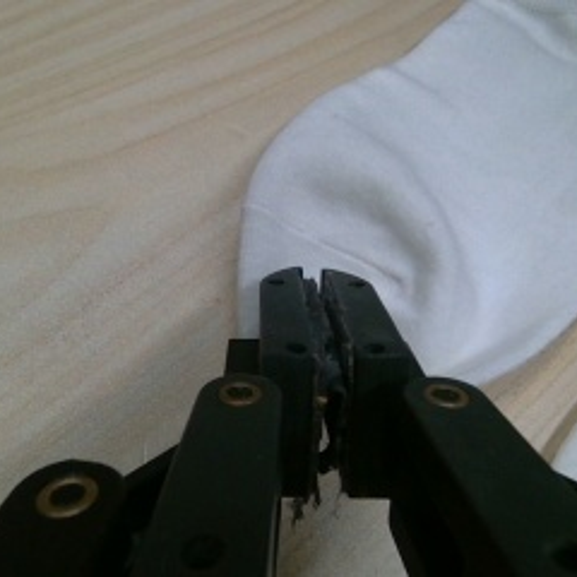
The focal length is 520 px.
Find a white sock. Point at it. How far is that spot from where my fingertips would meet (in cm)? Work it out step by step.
Where the fingertips would meet: pixel (311, 323), depth ≈ 11.4 cm
White sock: pixel (462, 179), depth ≈ 13.3 cm
Ahead = object depth − fingertip depth = 13.3 − 11.4 = 1.9 cm
Right of the fingertips ≈ 4.0 cm
Down from the fingertips ≈ -3.6 cm
Distance = √(ahead² + right² + down²) = √(1.9² + 4.0² + (-3.6)²) = 5.7 cm
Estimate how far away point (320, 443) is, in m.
0.080
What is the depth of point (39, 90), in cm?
13.2
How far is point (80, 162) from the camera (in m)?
0.126
